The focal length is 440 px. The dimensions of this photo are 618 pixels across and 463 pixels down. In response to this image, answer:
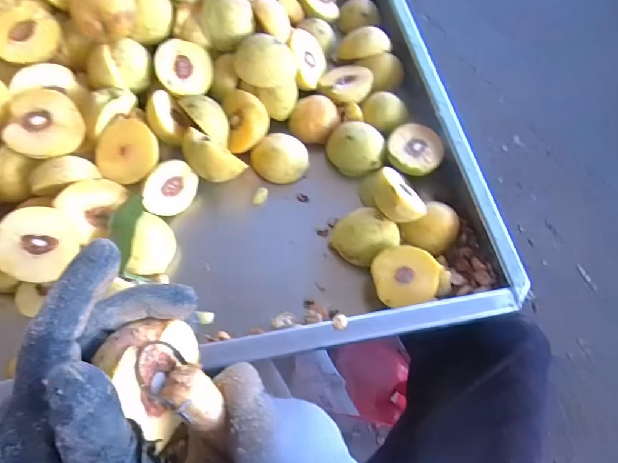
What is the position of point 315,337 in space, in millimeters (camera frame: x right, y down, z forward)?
(6, 94, 388)

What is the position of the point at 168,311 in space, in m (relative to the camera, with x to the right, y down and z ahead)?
(-0.072, 0.041, 0.225)

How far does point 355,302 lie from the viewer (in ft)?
1.526

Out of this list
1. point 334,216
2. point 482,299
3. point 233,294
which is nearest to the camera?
point 482,299

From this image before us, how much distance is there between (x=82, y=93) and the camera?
18.93 inches

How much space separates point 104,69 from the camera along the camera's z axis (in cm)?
47.2

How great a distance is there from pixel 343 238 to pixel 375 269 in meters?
0.049

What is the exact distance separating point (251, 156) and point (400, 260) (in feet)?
0.710

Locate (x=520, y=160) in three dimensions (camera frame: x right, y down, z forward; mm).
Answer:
(499, -168, 1031)

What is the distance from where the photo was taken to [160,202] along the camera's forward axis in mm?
461

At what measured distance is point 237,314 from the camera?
44.6 cm

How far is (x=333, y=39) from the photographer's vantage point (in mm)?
614

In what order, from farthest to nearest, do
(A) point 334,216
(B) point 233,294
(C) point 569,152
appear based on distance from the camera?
(C) point 569,152, (A) point 334,216, (B) point 233,294

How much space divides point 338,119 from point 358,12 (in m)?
0.199

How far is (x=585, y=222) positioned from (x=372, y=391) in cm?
64.7

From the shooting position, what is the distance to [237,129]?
19.79 inches

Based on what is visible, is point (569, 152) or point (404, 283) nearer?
point (404, 283)

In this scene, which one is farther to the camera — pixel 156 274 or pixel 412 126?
pixel 412 126

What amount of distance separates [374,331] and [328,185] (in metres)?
0.197

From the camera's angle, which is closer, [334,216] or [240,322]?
[240,322]

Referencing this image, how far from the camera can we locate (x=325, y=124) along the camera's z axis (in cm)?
53.7

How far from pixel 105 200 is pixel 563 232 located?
912mm

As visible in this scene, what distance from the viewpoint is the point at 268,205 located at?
507 millimetres
